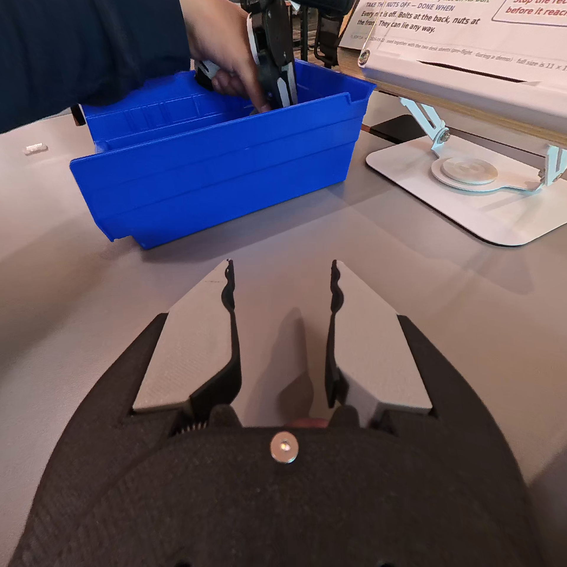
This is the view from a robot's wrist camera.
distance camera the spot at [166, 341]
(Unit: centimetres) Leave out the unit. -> 7.9
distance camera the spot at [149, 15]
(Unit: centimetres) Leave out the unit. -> 22.2
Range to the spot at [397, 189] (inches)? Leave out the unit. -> 12.0
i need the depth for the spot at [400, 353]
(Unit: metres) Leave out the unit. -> 0.076
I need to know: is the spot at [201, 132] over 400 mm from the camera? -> No.
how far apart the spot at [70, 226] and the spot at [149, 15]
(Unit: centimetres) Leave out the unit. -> 23.7
